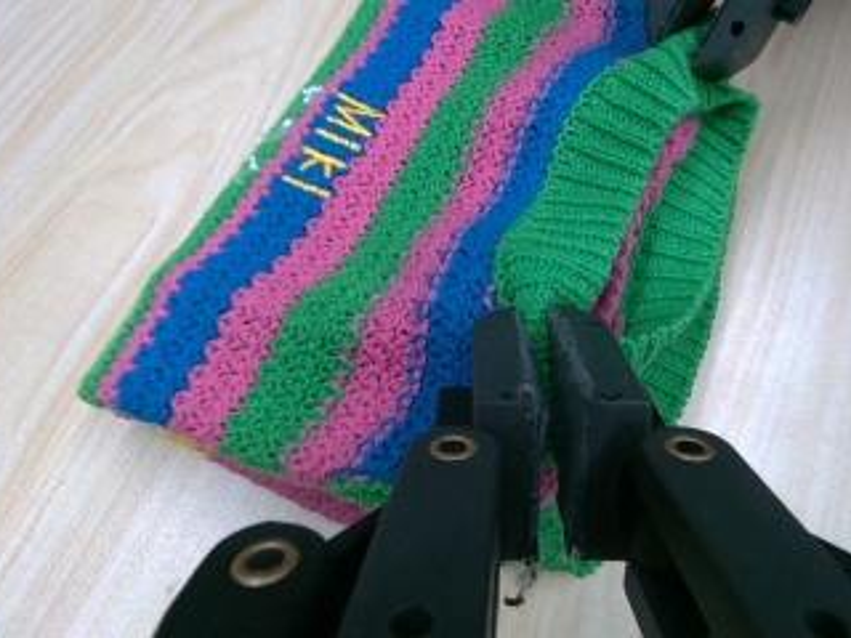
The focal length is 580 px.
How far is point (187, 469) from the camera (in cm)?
14.4
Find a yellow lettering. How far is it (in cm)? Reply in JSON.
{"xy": [352, 110], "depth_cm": 16.1}
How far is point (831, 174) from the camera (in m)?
0.181
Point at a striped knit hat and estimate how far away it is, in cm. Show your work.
Position in the image: (493, 166)
Edges: (258, 149), (697, 360)
Apparent span = sqrt((697 - 258)**2 + (360 - 149)**2) = 487 px
Actual span ~ 12.6 cm
Distance = focal length * actual span / apparent span = 580 * 12.6 / 487 = 15.0 cm
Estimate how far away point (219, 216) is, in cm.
14.4
